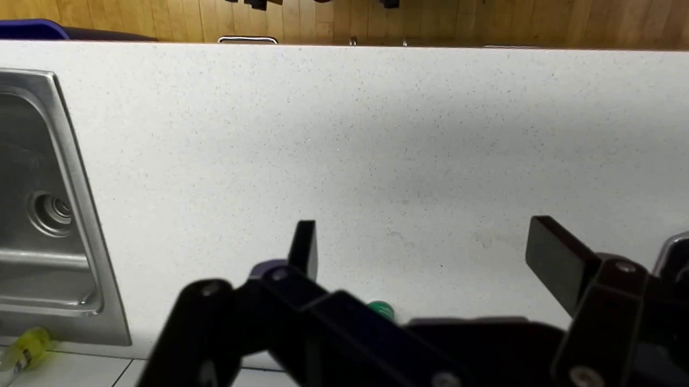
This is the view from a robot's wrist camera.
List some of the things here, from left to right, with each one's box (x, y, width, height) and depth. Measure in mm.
- stainless steel sink: [0, 69, 131, 276], 857 mm
- dark blue plastic bin: [0, 19, 156, 22], 915 mm
- yellow bottle: [0, 327, 51, 59], 771 mm
- green bottle cap: [368, 300, 27, 22], 697 mm

